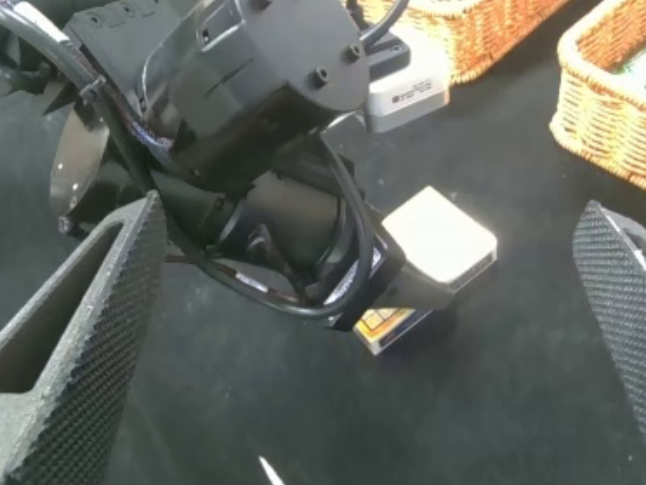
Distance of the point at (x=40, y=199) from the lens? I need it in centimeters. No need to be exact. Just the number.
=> 48
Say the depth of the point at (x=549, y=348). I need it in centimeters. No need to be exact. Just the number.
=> 30
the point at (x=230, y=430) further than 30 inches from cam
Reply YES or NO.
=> NO
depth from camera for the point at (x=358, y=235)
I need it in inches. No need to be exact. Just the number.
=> 10
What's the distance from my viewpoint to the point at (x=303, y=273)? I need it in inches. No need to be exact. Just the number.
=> 10
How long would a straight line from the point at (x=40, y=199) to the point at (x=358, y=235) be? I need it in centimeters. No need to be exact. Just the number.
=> 35
